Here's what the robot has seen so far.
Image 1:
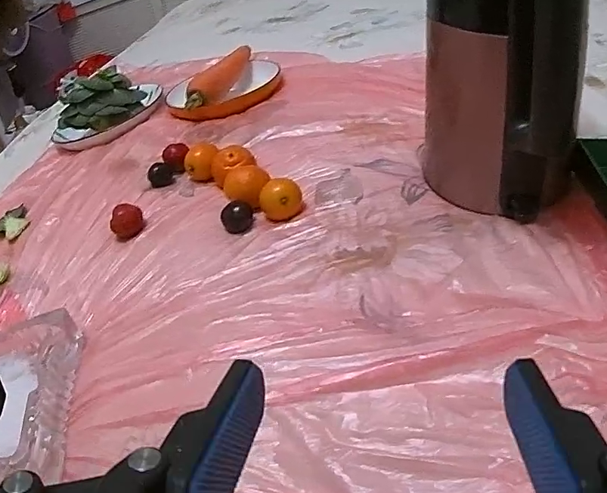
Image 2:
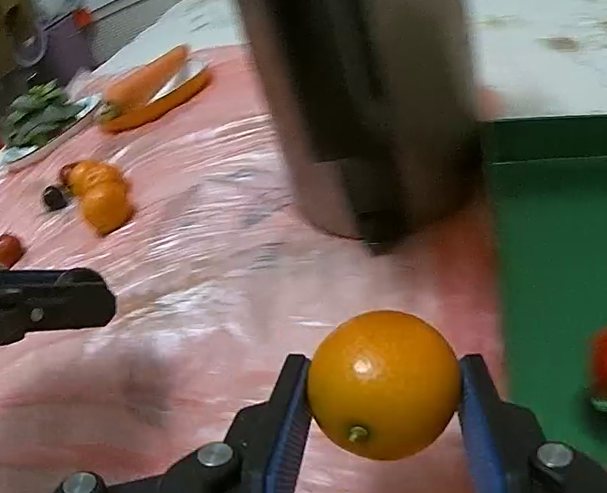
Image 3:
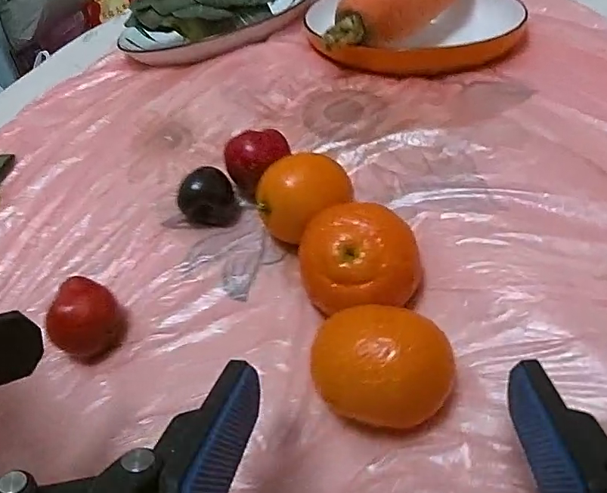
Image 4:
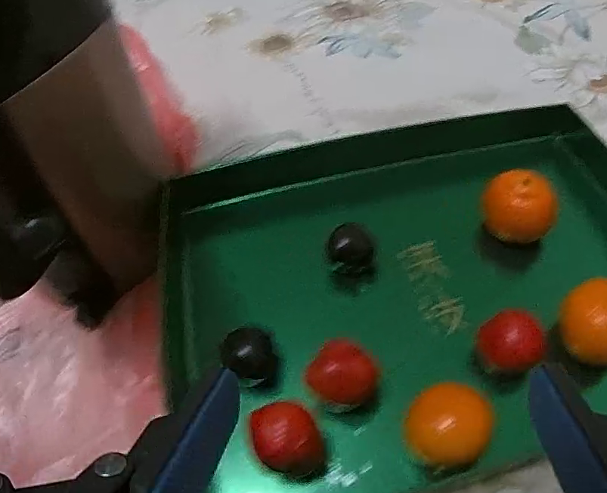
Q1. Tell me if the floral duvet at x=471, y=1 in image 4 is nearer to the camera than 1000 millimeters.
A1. Yes

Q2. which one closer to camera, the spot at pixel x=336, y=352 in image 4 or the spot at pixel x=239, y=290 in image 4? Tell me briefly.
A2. The spot at pixel x=336, y=352 in image 4 is nearer.

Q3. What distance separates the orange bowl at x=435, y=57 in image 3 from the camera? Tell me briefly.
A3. That's 265 millimeters.

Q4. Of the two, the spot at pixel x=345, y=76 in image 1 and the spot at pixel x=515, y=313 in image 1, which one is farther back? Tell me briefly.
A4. The spot at pixel x=345, y=76 in image 1, it's more distant.

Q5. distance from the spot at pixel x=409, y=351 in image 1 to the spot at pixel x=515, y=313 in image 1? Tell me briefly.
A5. I'd say 72 millimeters.

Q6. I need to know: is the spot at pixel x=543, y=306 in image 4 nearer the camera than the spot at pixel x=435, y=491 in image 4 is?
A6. No

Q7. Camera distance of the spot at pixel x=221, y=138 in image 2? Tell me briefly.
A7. Close to 418 millimeters.

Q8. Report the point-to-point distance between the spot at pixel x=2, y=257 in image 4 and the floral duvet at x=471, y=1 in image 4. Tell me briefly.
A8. My estimate is 519 millimeters.

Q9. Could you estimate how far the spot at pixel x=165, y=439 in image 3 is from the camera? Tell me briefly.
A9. About 88 millimeters.

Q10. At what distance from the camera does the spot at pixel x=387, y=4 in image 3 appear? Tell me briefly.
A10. That's 273 millimeters.

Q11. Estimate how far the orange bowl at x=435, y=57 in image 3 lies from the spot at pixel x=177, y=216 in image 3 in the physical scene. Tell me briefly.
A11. Straight line: 181 millimeters.

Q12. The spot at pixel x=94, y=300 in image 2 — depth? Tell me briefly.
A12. Its depth is about 183 millimeters.

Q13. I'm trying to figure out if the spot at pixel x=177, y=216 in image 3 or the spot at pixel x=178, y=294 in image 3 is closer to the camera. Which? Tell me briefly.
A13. The spot at pixel x=178, y=294 in image 3 is closer.

